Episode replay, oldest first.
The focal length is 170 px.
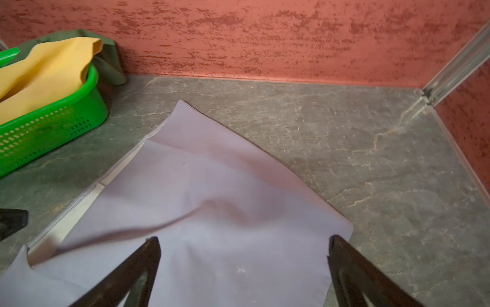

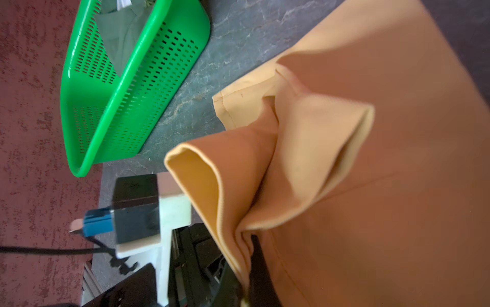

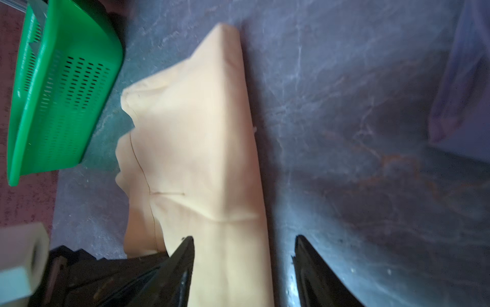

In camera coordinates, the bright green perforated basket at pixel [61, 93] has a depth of 27 cm.
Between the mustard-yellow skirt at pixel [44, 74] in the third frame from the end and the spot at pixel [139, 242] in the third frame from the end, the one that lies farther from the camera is the mustard-yellow skirt at pixel [44, 74] in the third frame from the end.
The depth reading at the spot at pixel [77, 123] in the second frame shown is 37 cm.
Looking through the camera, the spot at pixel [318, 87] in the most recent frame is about 12 cm away.
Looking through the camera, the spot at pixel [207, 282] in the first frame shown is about 24 cm away.
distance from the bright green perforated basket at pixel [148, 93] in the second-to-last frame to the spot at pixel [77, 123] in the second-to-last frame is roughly 24 cm
